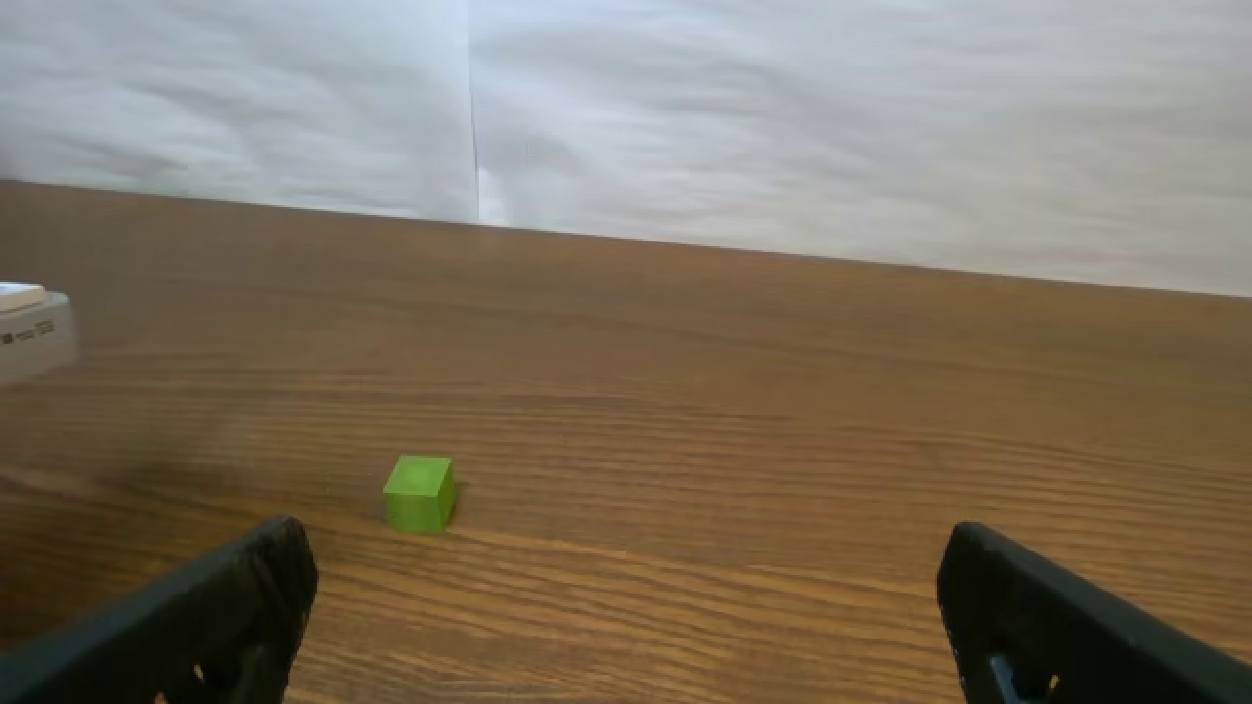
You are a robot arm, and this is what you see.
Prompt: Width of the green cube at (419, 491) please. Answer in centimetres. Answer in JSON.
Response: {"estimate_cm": 3.2}

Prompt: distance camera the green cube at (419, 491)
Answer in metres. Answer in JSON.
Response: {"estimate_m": 0.306}

